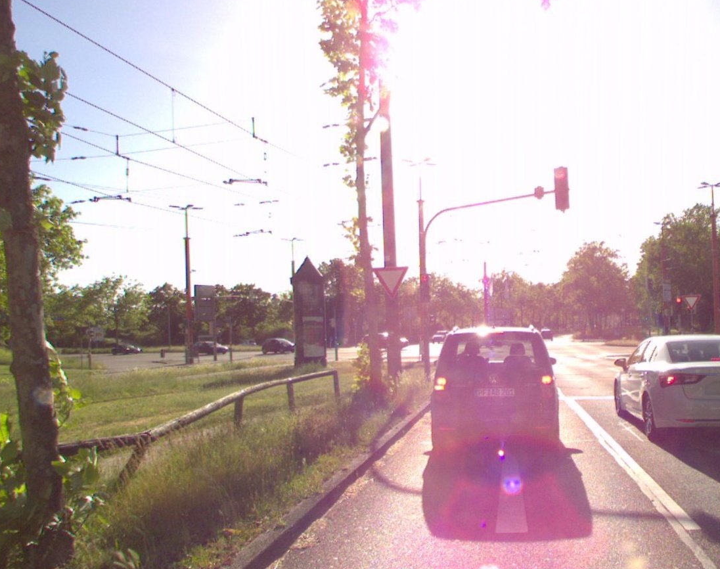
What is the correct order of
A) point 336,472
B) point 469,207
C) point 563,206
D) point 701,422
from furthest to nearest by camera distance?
point 469,207 → point 563,206 → point 701,422 → point 336,472

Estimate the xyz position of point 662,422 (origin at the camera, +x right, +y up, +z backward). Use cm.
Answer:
(400, -179, -775)

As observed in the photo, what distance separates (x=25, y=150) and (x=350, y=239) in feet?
28.9

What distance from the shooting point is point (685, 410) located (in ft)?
24.3

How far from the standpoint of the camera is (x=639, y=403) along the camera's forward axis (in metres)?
8.86

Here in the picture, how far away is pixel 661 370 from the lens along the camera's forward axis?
309 inches

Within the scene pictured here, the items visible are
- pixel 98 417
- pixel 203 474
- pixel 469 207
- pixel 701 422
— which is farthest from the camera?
pixel 469 207

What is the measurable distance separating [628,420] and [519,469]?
4.13 meters

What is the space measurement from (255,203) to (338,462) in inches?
697

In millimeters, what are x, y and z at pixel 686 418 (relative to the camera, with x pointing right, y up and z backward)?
(4155, -1674, -7398)

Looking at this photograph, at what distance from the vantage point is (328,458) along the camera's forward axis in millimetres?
7118

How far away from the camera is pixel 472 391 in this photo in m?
7.79

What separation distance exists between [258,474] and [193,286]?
52898 millimetres

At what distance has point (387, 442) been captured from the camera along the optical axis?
840 centimetres

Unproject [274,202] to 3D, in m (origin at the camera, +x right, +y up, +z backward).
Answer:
(-2.71, 2.77, -23.34)

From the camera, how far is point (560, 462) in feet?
23.2

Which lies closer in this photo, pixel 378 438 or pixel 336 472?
pixel 336 472

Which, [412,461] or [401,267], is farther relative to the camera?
[401,267]

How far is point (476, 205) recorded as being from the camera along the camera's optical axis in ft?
58.1

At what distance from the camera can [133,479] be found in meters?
5.32

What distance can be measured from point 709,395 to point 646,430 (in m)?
1.27

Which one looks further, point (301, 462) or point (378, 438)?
point (378, 438)

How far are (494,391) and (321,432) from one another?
2.35 metres
